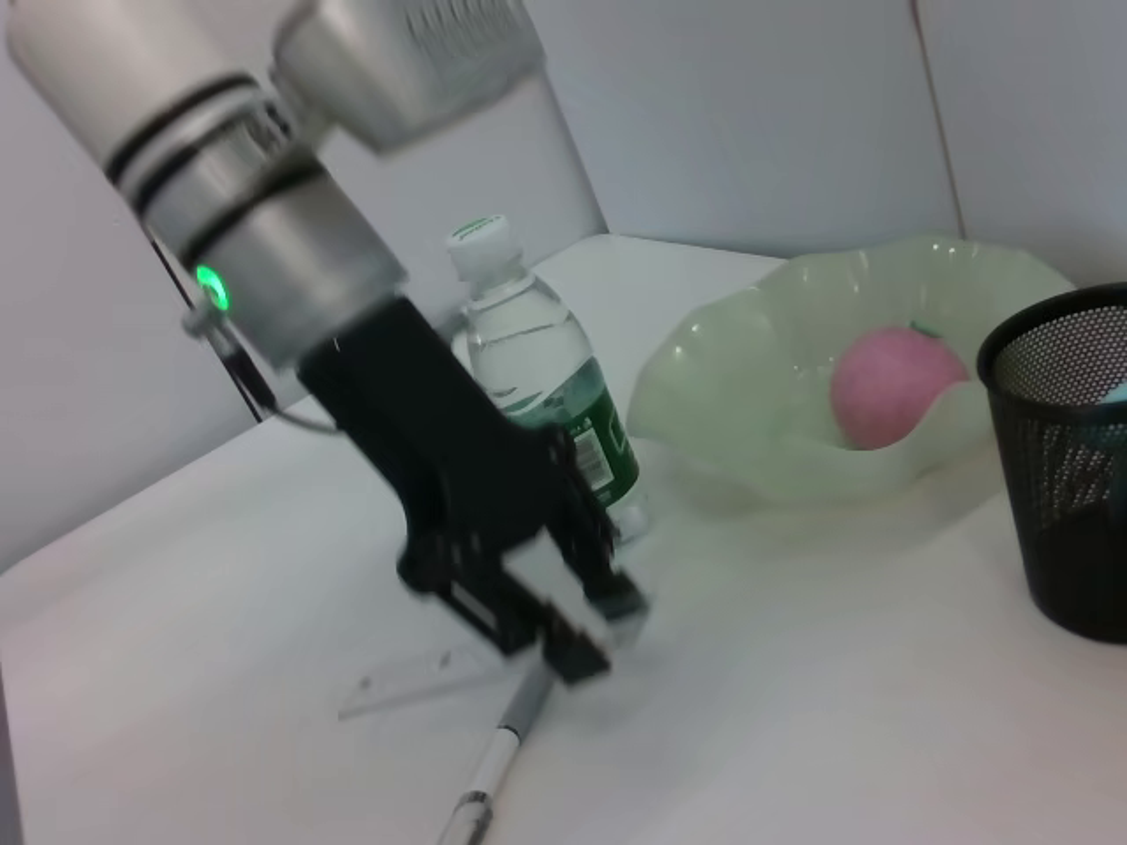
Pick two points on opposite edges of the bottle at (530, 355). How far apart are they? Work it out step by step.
Real span ≈ 18.0 cm
Edge pixels: (449, 239), (649, 526)
Span in pixels = sqrt((649 - 449)^2 + (526 - 239)^2) = 350 px
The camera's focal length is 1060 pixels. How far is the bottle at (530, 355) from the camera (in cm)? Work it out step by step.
Distance = focal length * real span / span in pixels = 1060 * 18.0 / 350 = 54.5 cm
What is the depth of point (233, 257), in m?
0.331
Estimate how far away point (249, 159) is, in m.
0.326
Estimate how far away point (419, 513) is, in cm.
37.0
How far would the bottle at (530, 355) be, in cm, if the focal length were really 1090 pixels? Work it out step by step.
Distance = focal length * real span / span in pixels = 1090 * 18.0 / 350 = 56.1 cm
